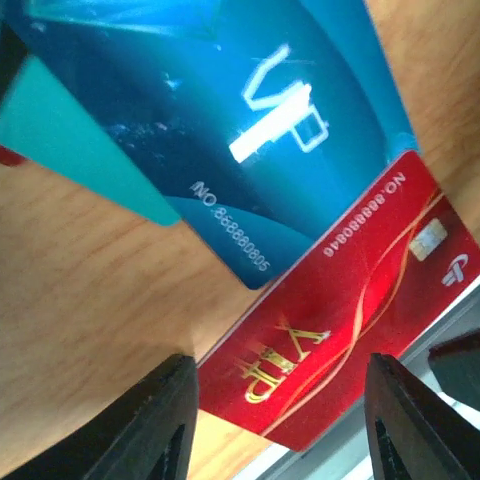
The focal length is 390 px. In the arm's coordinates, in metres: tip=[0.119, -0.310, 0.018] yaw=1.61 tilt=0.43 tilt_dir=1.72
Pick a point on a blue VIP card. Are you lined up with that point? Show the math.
Blue VIP card: pixel (255, 109)
Going straight down, the gripper lands at: (267, 354)
Error right in the picture ≈ -0.003 m
Error up in the picture ≈ 0.061 m
Picture right, in the arm's axes = (cos(yaw), sin(yaw)) = (cos(1.61), sin(1.61)) = (-0.039, 0.999)
Picture up, in the arm's axes = (-sin(yaw), cos(yaw)) = (-0.999, -0.039)
Move = error right × picture right + error up × picture up = -0.003 × (-0.039, 0.999) + 0.061 × (-0.999, -0.039) = (-0.061, -0.005) m
Goal = tip + move = (0.119, -0.310) + (-0.061, -0.005) = (0.058, -0.315) m
Distance to move = √((-0.061)² + (-0.005)²) = 0.061 m
Lined up (within 0.02 m)? 0.061 ≥ 0.02, so no
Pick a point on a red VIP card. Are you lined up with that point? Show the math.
Red VIP card: pixel (399, 255)
Going straight down, the gripper lands at: (267, 354)
Error right in the picture ≈ 0.038 m
Error up in the picture ≈ 0.022 m
Picture right, in the arm's axes = (cos(yaw), sin(yaw)) = (cos(1.61), sin(1.61)) = (-0.039, 0.999)
Picture up, in the arm's axes = (-sin(yaw), cos(yaw)) = (-0.999, -0.039)
Move = error right × picture right + error up × picture up = 0.038 × (-0.039, 0.999) + 0.022 × (-0.999, -0.039) = (-0.023, 0.037) m
Goal = tip + move = (0.119, -0.310) + (-0.023, 0.037) = (0.096, -0.273) m
Distance to move = √((-0.023)² + 0.037²) = 0.044 m
Lined up (within 0.02 m)? 0.044 ≥ 0.02, so no
